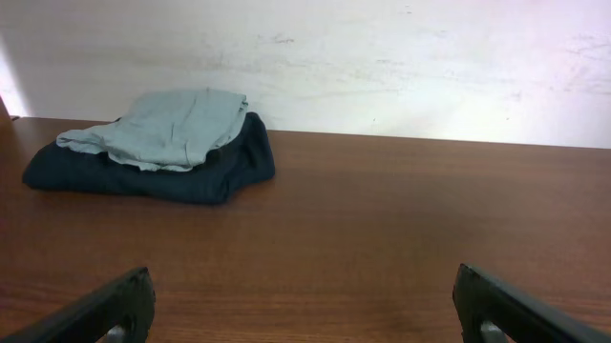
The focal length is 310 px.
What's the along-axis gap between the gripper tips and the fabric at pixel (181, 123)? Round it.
35 cm along the approach axis.
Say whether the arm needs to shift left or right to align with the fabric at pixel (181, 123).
My answer: left.
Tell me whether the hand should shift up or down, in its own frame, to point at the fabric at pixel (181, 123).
It's down.
